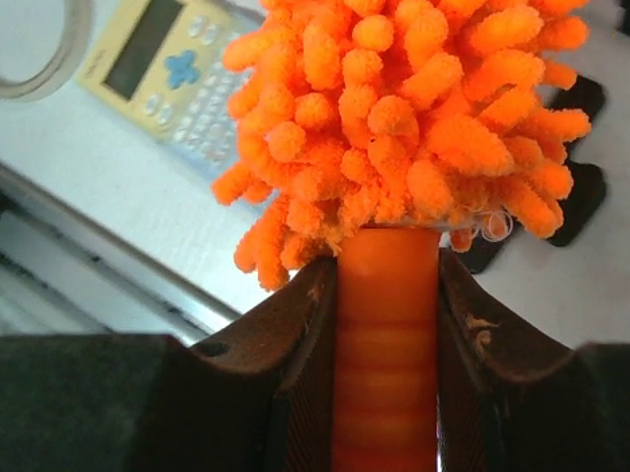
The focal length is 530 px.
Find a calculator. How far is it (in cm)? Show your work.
Pixel: (153, 66)
Edges: (147, 132), (222, 2)
Size in pixels = √((222 - 147)² + (132 - 2)²) = 150 px
Real size ≈ 7.8 cm
Distance = focal length · real size / size in pixels = 530 · 7.8 / 150 = 27.6 cm
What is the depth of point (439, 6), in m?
0.113
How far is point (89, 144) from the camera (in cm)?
30.2
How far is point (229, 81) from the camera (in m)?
0.264
